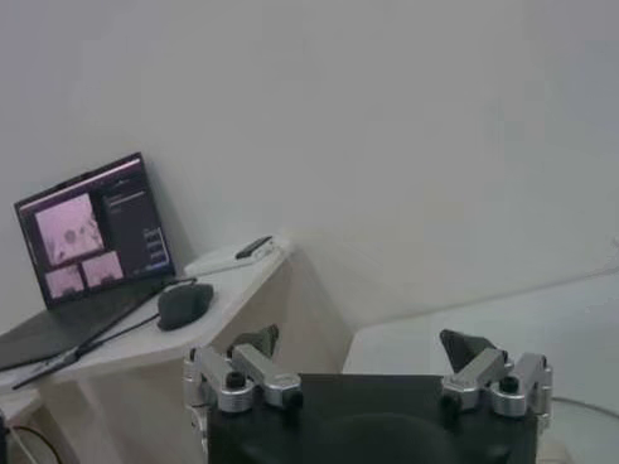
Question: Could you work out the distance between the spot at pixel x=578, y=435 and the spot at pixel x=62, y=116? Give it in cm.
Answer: 101.5

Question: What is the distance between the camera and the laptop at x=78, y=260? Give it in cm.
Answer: 92.2

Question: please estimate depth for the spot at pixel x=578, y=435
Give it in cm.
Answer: 40.4

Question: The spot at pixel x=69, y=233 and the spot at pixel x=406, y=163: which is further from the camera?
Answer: spot at pixel x=69, y=233

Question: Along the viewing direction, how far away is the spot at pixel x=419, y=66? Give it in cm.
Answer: 64.7

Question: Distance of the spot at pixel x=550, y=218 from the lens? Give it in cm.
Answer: 64.6

